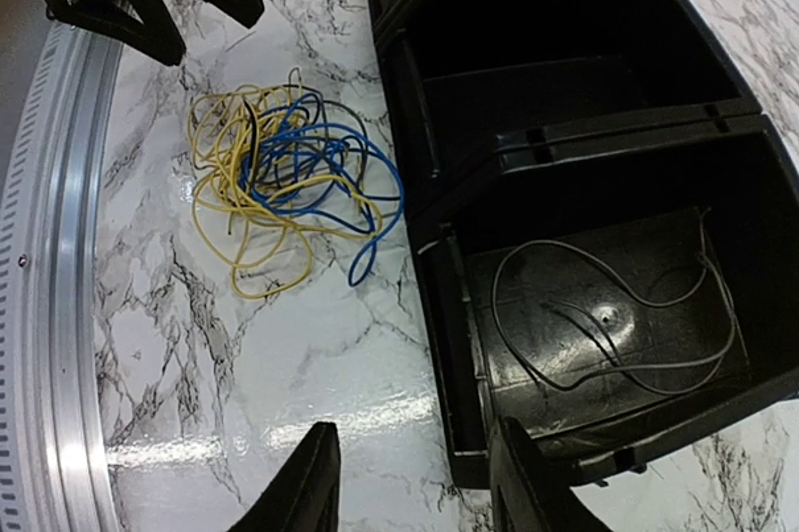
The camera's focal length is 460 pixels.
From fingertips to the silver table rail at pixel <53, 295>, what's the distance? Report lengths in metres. 0.292
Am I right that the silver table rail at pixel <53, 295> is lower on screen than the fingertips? no
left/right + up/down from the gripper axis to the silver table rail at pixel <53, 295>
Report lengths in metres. 0.249 to the left and 0.072 down
